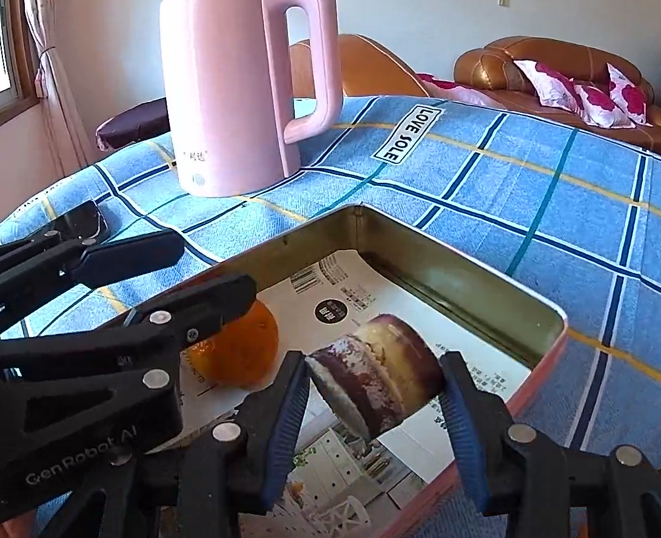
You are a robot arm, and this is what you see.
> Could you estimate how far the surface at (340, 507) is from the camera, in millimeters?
130 mm
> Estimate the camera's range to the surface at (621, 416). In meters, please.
0.135 m
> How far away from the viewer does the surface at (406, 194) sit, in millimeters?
312 mm
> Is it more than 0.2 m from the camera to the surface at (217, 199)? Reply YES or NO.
YES
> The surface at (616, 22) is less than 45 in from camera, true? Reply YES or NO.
NO
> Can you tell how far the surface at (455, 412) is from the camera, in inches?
3.6 in
